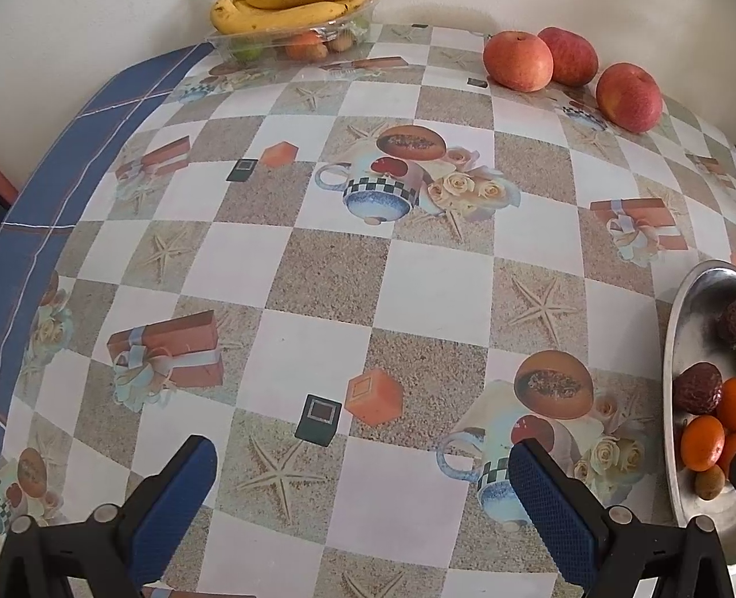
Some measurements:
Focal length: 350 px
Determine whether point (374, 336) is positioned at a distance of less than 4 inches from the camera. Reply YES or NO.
NO
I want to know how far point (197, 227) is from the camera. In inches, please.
9.5 inches
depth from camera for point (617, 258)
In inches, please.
8.3 inches
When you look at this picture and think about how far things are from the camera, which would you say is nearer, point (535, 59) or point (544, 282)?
Point (544, 282)
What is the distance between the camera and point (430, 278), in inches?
8.3 inches
